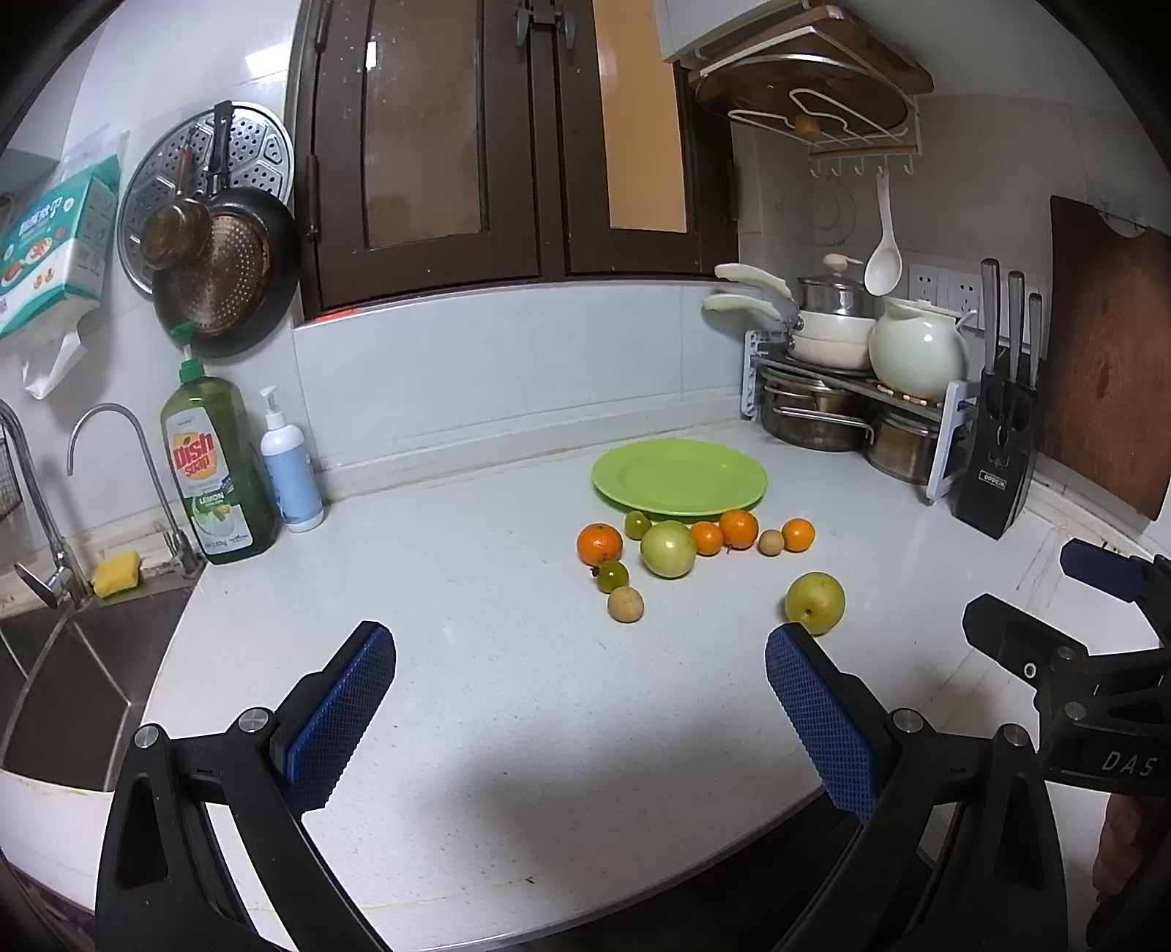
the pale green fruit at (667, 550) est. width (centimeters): 4.8
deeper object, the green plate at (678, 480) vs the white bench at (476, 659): green plate
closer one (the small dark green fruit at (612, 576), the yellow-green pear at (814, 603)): yellow-green pear
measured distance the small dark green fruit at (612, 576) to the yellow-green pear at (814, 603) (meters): 0.166
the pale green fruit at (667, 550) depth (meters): 0.375
